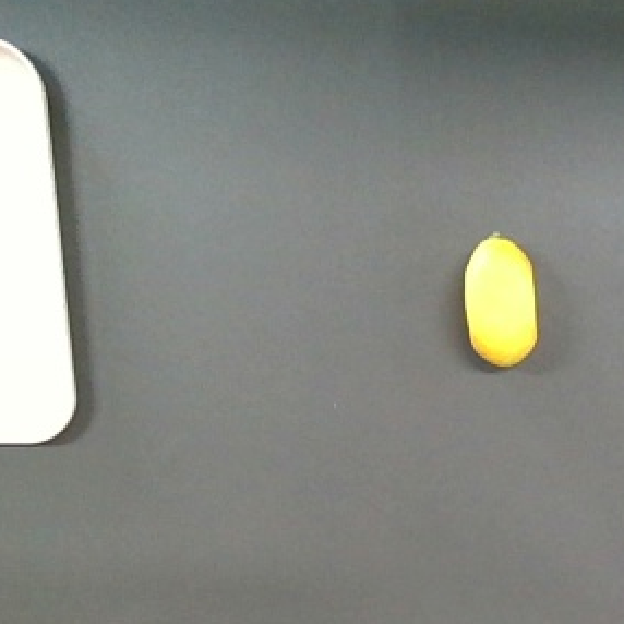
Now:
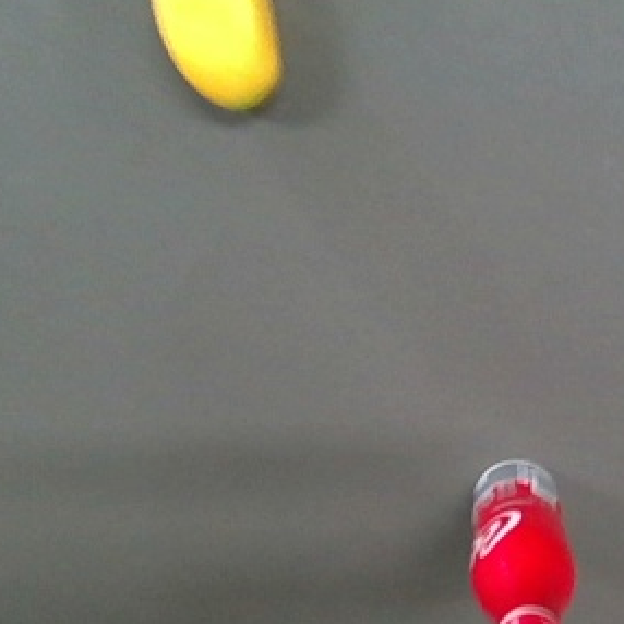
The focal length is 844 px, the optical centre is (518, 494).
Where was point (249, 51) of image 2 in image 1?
[525, 331]
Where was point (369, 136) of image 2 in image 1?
[591, 384]
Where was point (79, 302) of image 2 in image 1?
[360, 494]
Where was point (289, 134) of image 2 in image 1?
[532, 381]
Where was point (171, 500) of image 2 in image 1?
out of view
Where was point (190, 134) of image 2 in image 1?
[461, 378]
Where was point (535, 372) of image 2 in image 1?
out of view
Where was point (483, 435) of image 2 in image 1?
out of view
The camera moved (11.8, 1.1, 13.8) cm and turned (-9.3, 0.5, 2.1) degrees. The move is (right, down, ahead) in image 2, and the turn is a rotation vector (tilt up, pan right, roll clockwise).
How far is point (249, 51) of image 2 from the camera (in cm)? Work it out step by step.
In image 1: (525, 331)
Lens distortion: small
With the camera's turn undone = (525, 331) rotated by (9.3, -0.5, -2.1) degrees = (509, 183)
Parallax in x = 509 - 249 = 260 px
Pixels from centre = 509 - 518 = -9 px
Depth = (focal length × move right - pixels from centre × move ahead) / parallax = (844 × 11.8 - (-9) × 13.8) / 260 = (9959.2 - (-124.2)) / 260 = 10083.4 / 260 = 38.8 cm
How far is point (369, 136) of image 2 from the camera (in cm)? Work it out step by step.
In image 1: (591, 384)
Lens distortion: small
With the camera's turn undone = (591, 384) rotated by (9.3, -0.5, -2.1) degrees = (579, 238)
Parallax in x = 579 - 369 = 210 px
Pixels from centre = 579 - 518 = 61 px
Depth = (focal length × move right - pixels from centre × move ahead) / parallax = (844 × 11.8 - 61 × 13.8) / 210 = (9959.2 - 841.8) / 210 = 9117.4 / 210 = 43.4 cm
